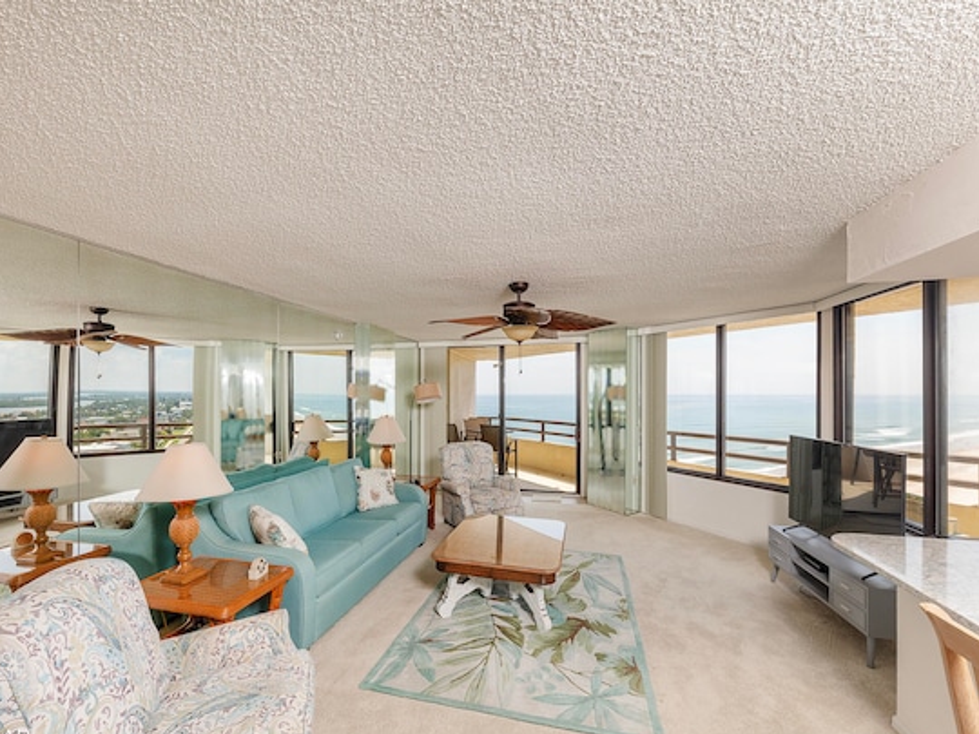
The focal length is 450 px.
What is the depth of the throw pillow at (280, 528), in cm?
281.8
